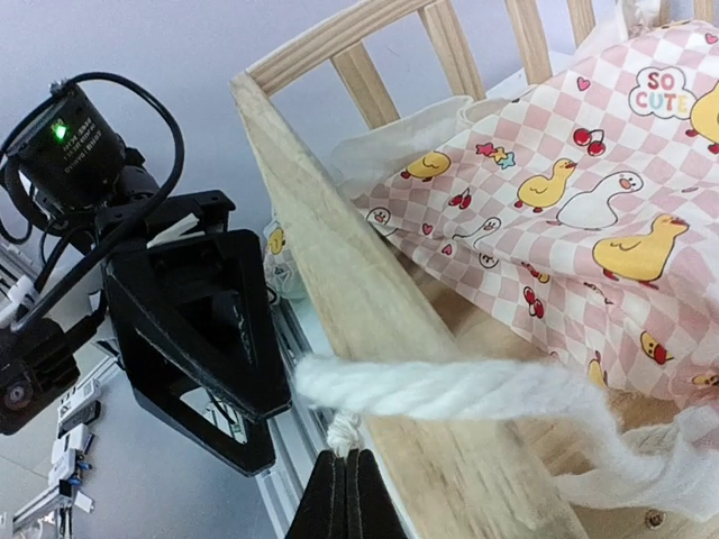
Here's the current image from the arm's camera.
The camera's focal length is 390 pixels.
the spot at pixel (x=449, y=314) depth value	0.283m
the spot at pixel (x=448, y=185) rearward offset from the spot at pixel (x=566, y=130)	0.057m
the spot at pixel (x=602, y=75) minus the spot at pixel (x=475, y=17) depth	-0.385m
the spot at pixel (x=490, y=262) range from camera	0.257m
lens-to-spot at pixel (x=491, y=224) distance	0.237m
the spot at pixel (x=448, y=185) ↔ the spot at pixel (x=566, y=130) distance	0.097m
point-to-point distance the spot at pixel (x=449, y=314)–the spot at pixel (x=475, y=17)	0.591m
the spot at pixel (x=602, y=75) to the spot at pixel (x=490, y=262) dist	0.150m
